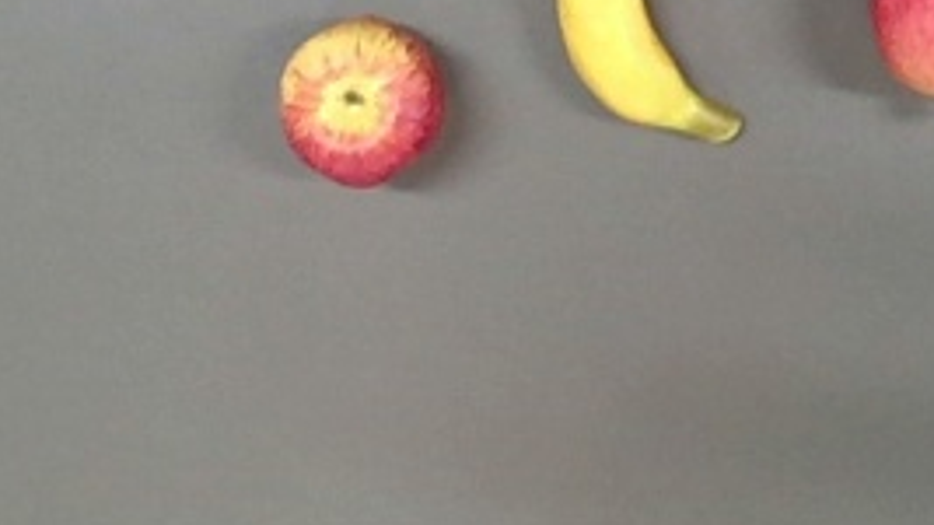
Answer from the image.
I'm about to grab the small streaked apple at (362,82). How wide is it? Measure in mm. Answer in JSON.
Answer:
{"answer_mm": 73}
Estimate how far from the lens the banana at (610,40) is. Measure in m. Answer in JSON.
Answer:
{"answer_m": 0.585}
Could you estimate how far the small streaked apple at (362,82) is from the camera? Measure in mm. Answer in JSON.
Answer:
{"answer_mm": 571}
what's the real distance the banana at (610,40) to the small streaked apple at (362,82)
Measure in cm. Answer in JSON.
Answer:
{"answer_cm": 10.8}
